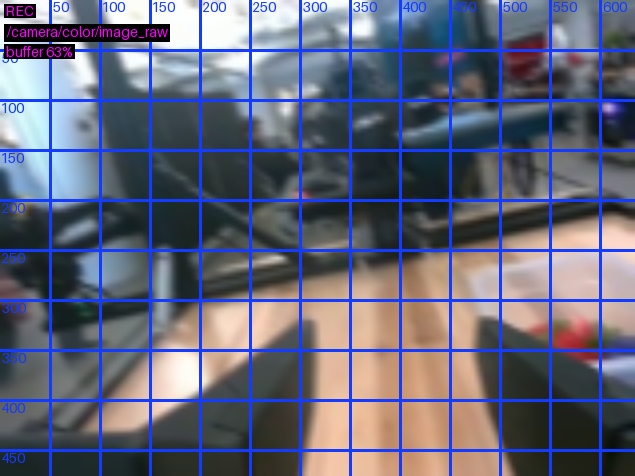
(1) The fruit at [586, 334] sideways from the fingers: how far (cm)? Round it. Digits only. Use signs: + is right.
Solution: +18
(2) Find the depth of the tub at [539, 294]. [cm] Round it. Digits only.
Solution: 42
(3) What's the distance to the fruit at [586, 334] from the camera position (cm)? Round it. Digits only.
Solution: 37
